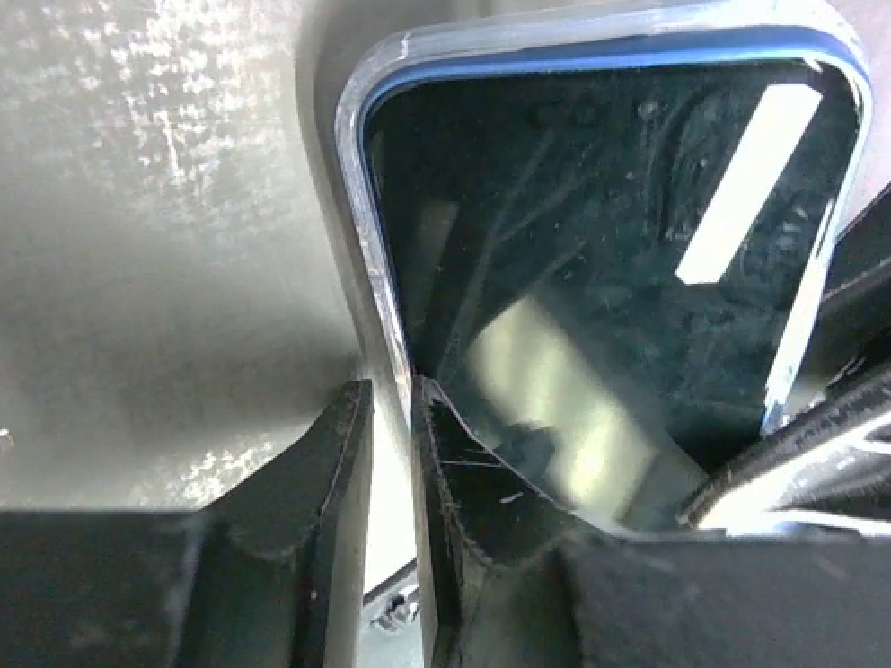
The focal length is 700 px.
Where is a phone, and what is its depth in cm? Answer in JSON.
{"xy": [599, 193], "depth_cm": 11.5}
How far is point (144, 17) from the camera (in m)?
0.088
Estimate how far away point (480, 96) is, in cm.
10.6
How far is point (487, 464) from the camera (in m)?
0.097
